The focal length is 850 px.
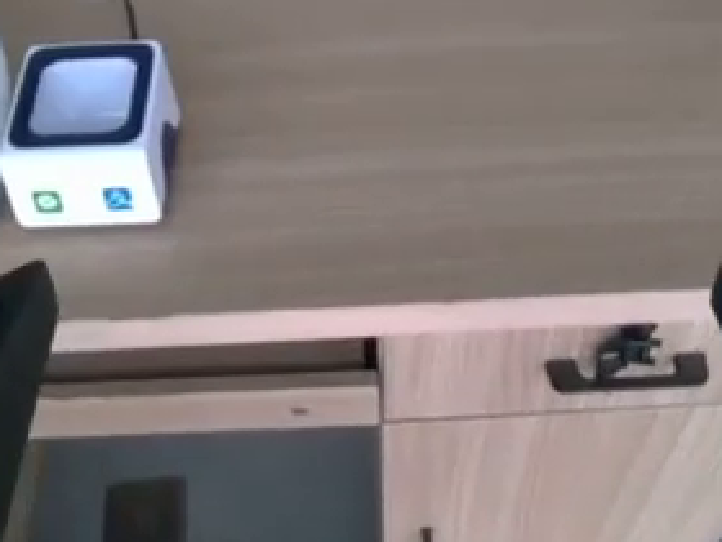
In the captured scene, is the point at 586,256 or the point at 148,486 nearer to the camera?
the point at 586,256

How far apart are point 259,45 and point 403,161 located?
17.5cm

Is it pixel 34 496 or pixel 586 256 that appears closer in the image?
pixel 586 256

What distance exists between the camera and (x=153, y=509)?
1144mm

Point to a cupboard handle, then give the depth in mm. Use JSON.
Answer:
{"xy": [625, 357], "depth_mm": 549}

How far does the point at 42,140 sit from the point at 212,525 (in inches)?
29.63

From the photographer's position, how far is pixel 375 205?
55.6cm

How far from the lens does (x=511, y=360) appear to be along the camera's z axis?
0.562 meters

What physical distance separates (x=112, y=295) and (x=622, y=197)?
13.03 inches

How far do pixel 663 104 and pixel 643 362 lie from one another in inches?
7.57

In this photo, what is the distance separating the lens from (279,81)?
643 millimetres

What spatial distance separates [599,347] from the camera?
21.72 inches

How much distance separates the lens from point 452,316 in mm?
505

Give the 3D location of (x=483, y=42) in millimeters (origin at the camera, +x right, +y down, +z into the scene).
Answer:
(94, -177, 669)

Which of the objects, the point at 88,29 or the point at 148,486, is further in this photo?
the point at 148,486

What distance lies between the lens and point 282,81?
643 mm

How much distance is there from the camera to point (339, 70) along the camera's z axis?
649 millimetres

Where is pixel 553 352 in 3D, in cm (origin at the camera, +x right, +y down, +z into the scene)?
(12.5, 5.3, 55.8)
